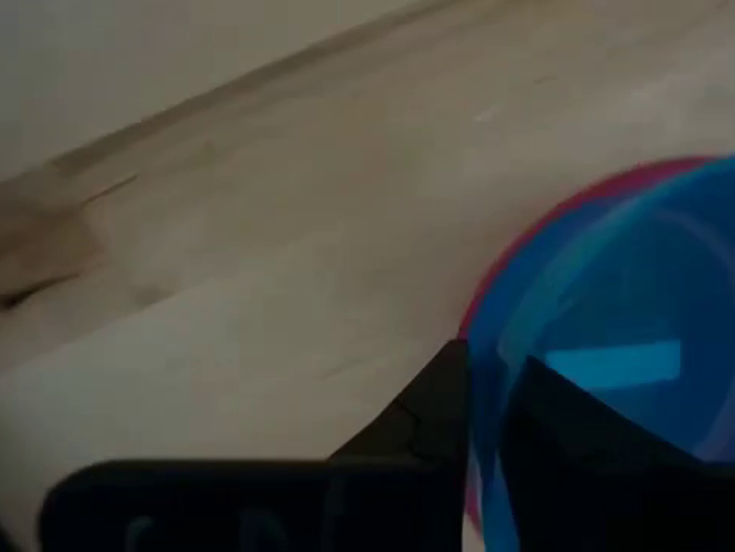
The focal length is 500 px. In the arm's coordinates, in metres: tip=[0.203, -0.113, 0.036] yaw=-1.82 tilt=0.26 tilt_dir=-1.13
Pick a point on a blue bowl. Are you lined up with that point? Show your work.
Blue bowl: at (711, 321)
Going straight down, the gripper lands at: (438, 313)
Error right in the picture: about 0.068 m
Error up in the picture: about 0.004 m
Picture right, in the arm's axes = (cos(yaw), sin(yaw)) = (cos(-1.82), sin(-1.82)) = (-0.247, -0.969)
Picture up, in the arm's axes = (-sin(yaw), cos(yaw)) = (0.969, -0.247)
Move = error right * picture right + error up * picture up = 0.068 * (-0.247, -0.969) + 0.004 * (0.969, -0.247) = (-0.013, -0.067) m
Goal = tip + move = (0.203, -0.113) + (-0.013, -0.067) = (0.190, -0.180) m
Length of the move = sqrt((-0.013)^2 + (-0.067)^2) = 0.068 m
Lined up (within 0.02 m)? 0.068 >= 0.02, so no
